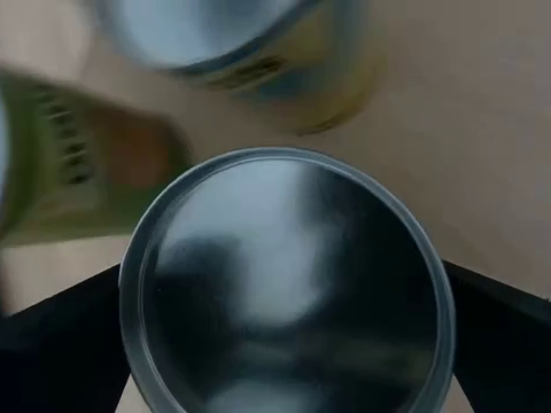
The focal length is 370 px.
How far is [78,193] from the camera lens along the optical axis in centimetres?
13.0

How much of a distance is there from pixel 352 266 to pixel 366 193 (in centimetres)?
1.6

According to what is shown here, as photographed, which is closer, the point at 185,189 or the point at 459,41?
the point at 185,189

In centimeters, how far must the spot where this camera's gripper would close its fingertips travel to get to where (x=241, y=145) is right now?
9.2

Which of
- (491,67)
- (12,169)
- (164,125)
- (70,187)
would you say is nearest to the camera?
(12,169)

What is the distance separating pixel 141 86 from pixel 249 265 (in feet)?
0.516

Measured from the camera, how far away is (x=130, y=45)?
88mm

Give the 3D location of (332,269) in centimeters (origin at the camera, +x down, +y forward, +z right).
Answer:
(1.3, 8.0, 1.2)

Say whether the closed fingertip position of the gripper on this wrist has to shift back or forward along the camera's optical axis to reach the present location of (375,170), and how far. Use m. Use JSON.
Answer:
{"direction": "forward", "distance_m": 0.053}

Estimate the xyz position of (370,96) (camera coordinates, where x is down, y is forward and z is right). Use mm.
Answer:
(-47, 163, 41)

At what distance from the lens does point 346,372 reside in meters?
0.079

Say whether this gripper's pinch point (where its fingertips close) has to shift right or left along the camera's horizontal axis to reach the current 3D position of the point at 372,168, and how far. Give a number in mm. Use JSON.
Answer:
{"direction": "right", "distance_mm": 36}

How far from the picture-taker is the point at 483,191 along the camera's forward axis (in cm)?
15.0

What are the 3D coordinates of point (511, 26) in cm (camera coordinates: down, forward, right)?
(-6.9, 14.6, 9.1)

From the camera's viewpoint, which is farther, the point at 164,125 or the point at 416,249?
the point at 164,125

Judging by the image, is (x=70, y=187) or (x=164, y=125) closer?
(x=70, y=187)

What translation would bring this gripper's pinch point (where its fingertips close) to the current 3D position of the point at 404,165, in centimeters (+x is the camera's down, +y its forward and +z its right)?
(-3.7, 4.9, 4.8)

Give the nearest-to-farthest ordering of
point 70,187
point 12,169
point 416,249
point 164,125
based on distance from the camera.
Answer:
point 416,249 < point 12,169 < point 70,187 < point 164,125

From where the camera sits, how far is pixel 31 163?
0.361 feet

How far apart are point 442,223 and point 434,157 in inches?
1.07

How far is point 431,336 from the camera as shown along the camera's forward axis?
0.076 meters

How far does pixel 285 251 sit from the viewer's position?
0.081 meters

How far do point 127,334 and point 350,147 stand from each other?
0.120 metres

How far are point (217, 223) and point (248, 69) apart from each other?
1.47 inches

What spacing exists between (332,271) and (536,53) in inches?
5.09

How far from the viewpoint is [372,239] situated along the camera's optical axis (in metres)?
0.078

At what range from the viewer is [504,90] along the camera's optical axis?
0.482 ft
